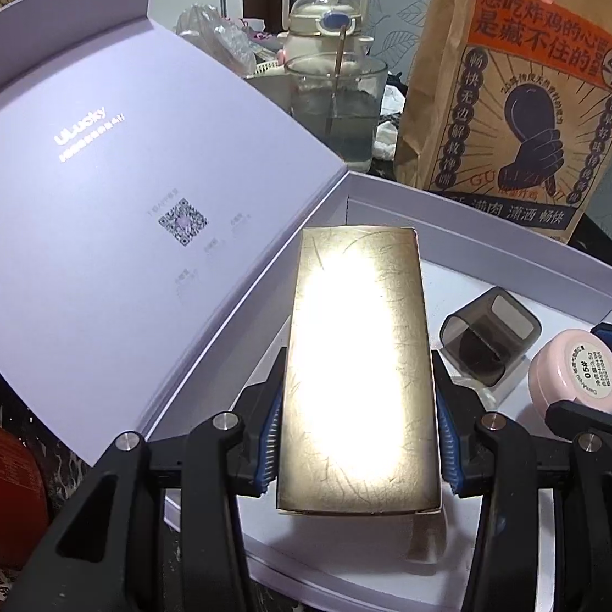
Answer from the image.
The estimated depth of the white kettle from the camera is 0.262 metres.
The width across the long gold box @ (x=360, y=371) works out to 0.042 metres.
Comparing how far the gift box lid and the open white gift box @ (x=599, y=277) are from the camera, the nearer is the gift box lid.
